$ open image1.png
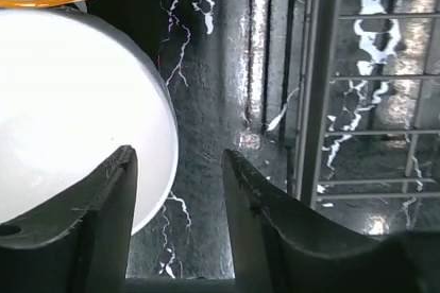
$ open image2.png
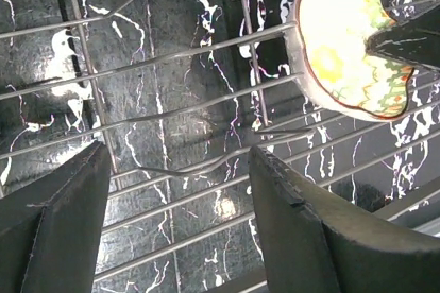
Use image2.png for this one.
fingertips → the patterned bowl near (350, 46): 170 mm
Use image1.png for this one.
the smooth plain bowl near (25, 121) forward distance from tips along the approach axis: 54 mm
